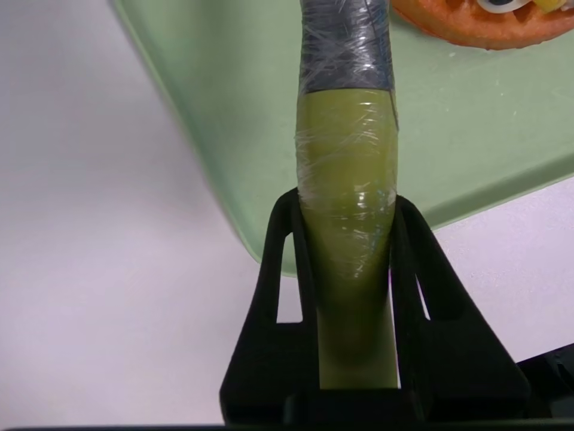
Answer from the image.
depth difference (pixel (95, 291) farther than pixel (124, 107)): 4 centimetres
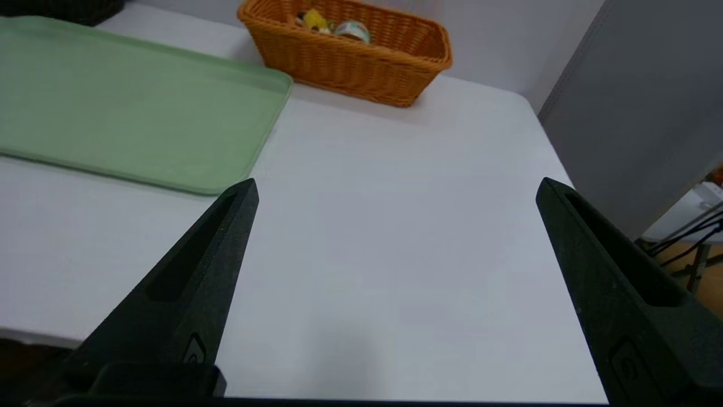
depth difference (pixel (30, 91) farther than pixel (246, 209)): 29 centimetres
